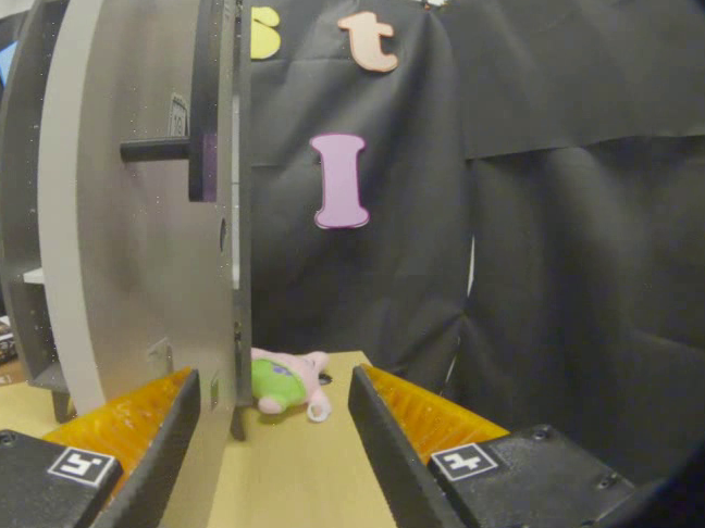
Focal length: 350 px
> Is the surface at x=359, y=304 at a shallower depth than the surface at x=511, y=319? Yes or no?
no
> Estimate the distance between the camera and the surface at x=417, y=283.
1.126 m or so.
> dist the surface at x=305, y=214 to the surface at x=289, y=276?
Estimated: 0.217 m.
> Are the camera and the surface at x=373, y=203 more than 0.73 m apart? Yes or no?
yes
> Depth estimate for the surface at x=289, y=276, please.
That's 1.039 m.
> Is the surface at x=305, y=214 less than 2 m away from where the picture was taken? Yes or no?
yes
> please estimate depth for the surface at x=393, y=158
1.026 m, roughly.
